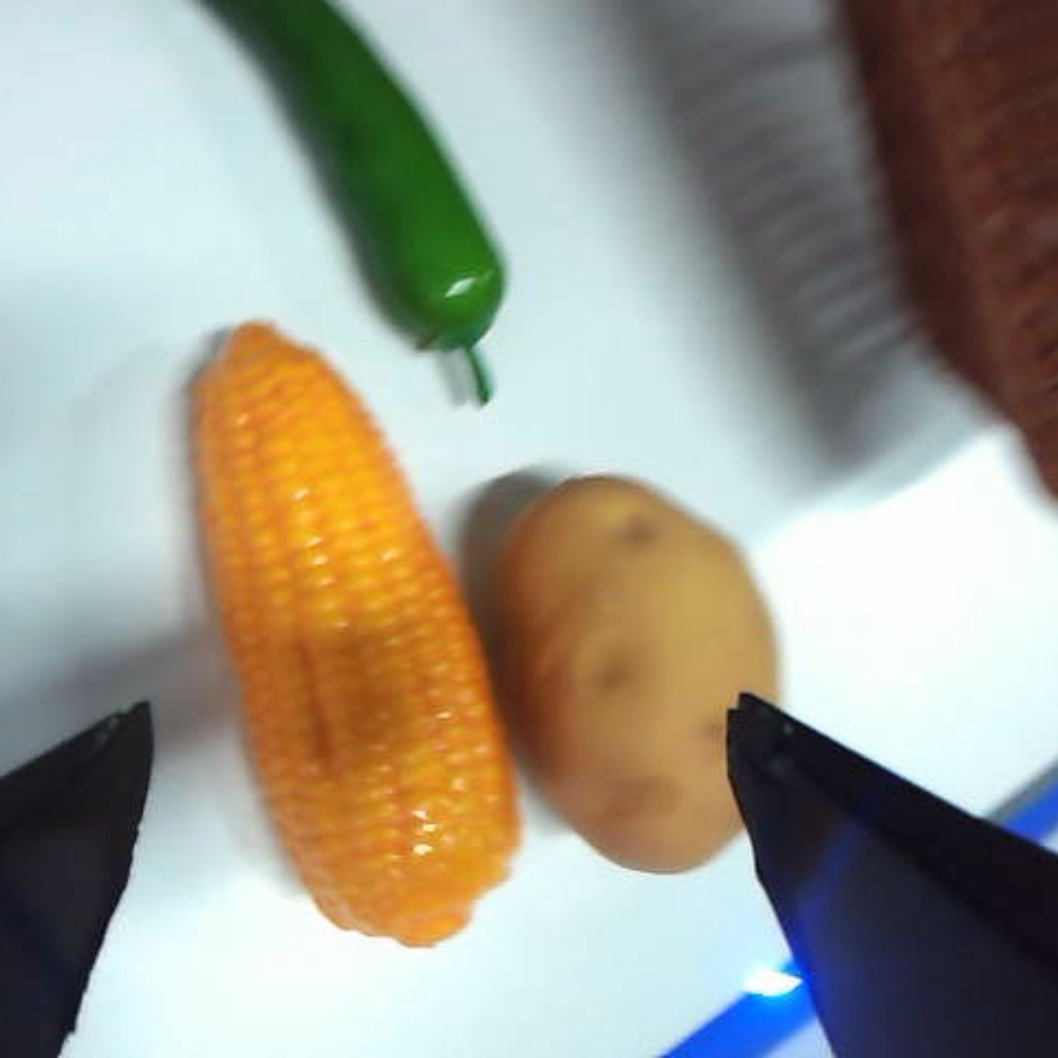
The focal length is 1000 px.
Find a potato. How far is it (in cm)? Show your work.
Location: (635, 633)
Edges: (620, 478), (657, 869)
Apparent size = √((657 − 620)² + (869 − 478)²) = 393 px
Physical size ≈ 8.7 cm
Depth = focal length × physical size ÷ apparent size = 1000 × 8.7 ÷ 393 = 22.1 cm
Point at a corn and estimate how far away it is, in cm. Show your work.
Location: (355, 651)
Edges: (270, 327), (429, 942)
Apparent size = √((429 − 270)² + (942 − 327)²) = 635 px
Physical size ≈ 13.3 cm
Depth = focal length × physical size ÷ apparent size = 1000 × 13.3 ÷ 635 = 20.9 cm
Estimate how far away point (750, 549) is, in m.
0.295
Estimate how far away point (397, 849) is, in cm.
19.3
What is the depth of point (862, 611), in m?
0.307
